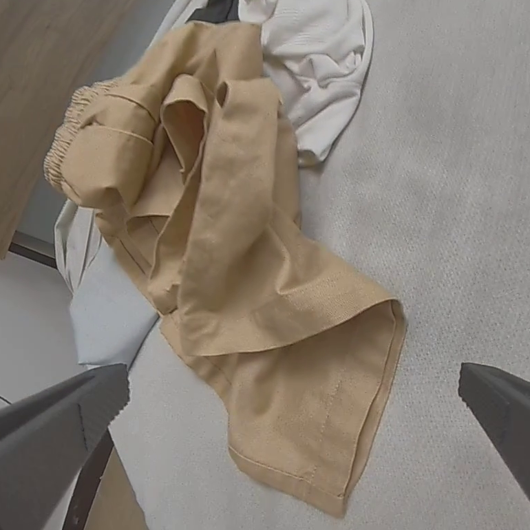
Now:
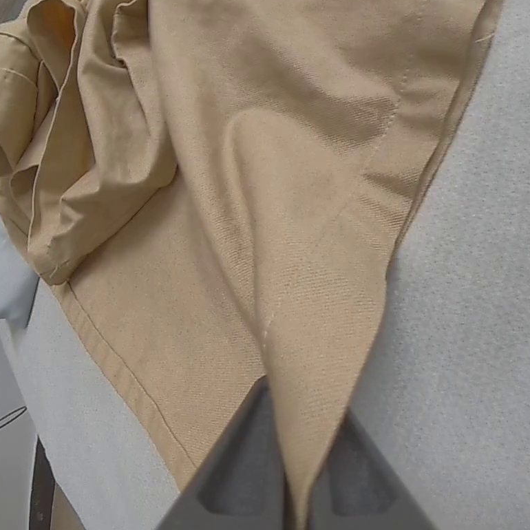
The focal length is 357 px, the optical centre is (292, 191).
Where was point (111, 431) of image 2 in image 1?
[232, 502]
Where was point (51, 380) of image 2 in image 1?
[159, 439]
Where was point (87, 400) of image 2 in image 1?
[205, 468]
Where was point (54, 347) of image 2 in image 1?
[165, 409]
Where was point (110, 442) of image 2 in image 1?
[229, 511]
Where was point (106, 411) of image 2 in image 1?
[228, 483]
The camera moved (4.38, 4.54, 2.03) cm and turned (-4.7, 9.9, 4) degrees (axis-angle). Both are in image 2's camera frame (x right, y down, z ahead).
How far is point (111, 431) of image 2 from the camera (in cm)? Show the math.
Match in image 1: (232, 502)
Lens distortion: too large to triangulate
Depth ≈ 15.6 cm
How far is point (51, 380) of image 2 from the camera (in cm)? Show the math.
Match in image 1: (159, 439)
Lens distortion: too large to triangulate
Depth ≈ 21.1 cm
